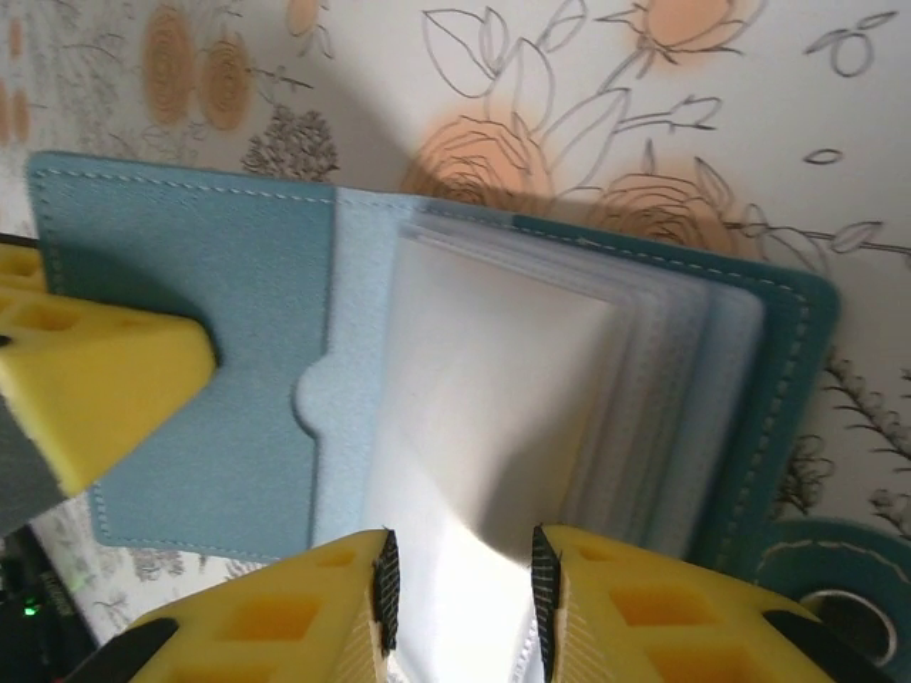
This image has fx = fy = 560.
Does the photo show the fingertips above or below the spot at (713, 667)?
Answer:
above
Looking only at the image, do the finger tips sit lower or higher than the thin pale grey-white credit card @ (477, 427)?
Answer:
lower
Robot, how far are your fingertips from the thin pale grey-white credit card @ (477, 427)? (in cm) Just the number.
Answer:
2.1
